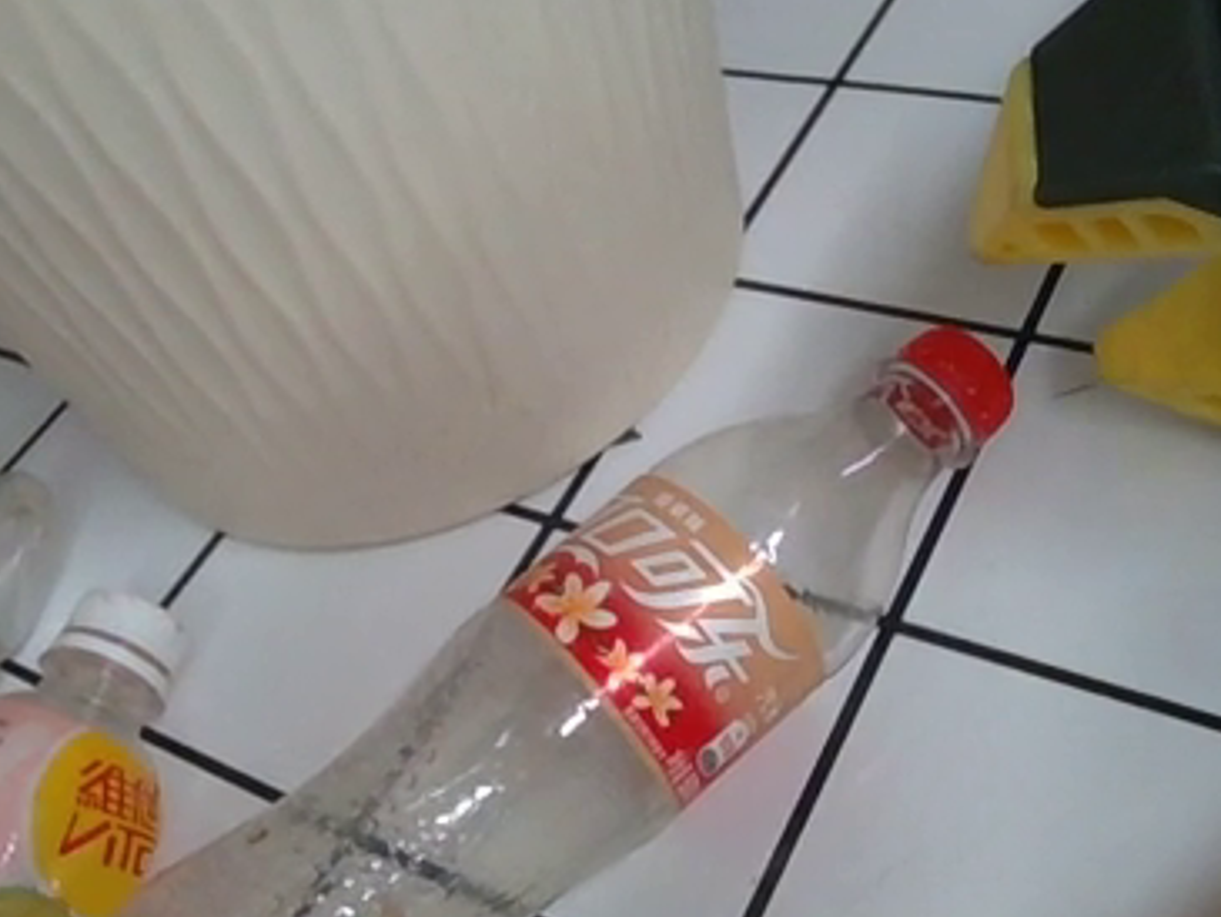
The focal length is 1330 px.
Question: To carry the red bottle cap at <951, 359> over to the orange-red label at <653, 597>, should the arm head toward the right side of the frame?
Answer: no

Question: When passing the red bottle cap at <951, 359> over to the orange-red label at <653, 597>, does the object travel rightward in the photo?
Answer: no

